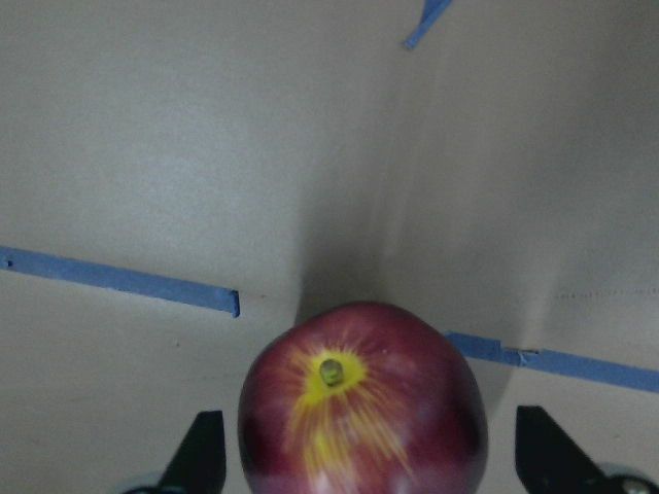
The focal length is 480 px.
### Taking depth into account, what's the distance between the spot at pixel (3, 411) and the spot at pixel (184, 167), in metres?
0.14 metres.

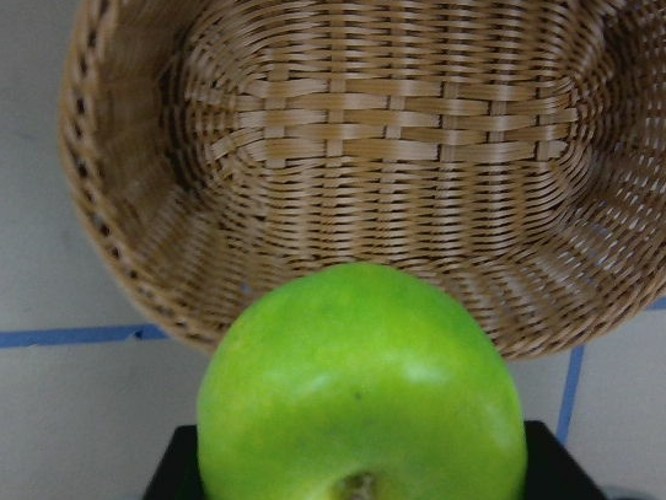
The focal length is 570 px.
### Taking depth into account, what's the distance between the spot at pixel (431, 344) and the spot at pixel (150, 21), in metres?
0.20 metres.

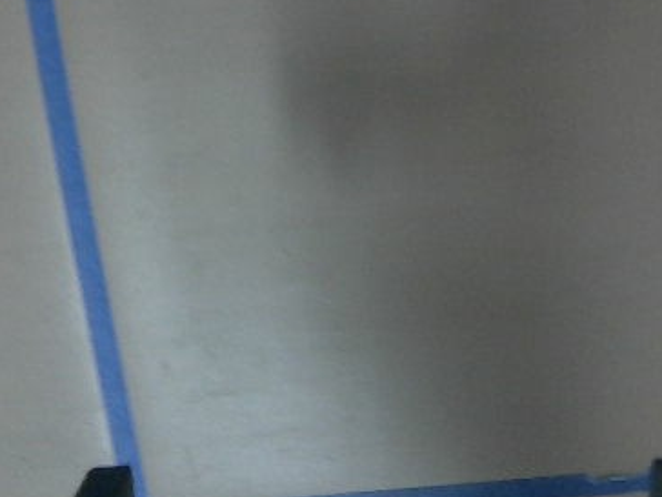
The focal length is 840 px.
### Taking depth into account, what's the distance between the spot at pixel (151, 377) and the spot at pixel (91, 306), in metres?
0.04 metres.

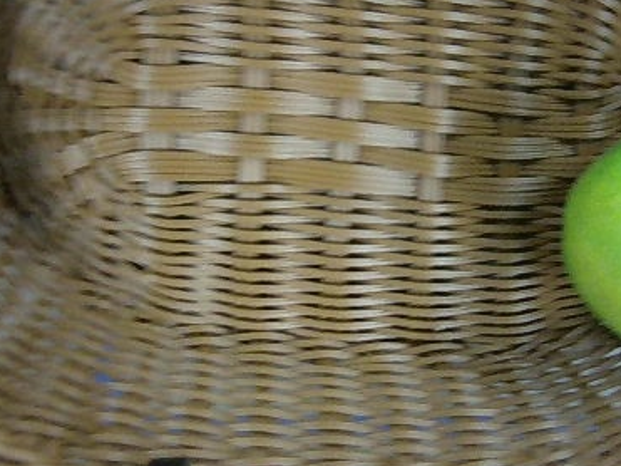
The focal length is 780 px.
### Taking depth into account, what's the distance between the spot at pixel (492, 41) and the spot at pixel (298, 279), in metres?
0.12 metres.

